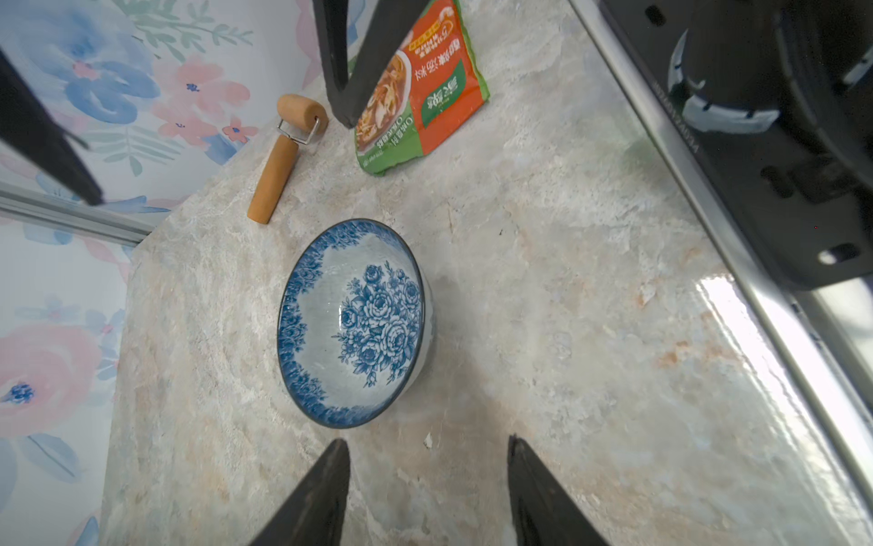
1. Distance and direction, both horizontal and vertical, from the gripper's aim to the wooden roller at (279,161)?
Left: 16.1 cm, then up: 4.5 cm.
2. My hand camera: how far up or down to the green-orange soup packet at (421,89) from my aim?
Up: 10.5 cm.
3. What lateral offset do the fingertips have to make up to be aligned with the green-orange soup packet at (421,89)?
Left: 0.8 cm.
